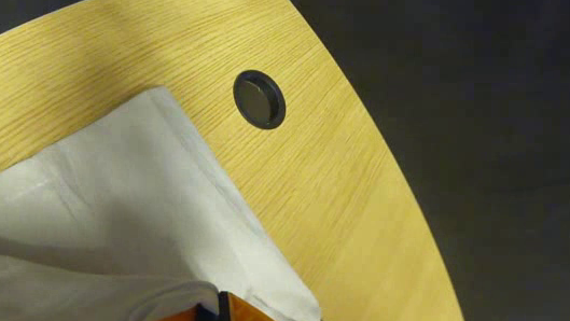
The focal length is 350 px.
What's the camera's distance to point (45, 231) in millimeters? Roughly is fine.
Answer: Roughly 148 millimeters.
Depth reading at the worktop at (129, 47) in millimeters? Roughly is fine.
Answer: The worktop at (129, 47) sits about 222 millimeters away.
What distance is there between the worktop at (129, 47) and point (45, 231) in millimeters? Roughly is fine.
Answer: roughly 159 millimeters
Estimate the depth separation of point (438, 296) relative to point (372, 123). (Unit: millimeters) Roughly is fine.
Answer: The gap is 76 millimeters.
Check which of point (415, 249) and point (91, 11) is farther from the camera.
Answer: My answer is point (415, 249).
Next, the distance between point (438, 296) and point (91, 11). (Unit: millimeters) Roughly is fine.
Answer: Roughly 604 millimeters in a straight line.
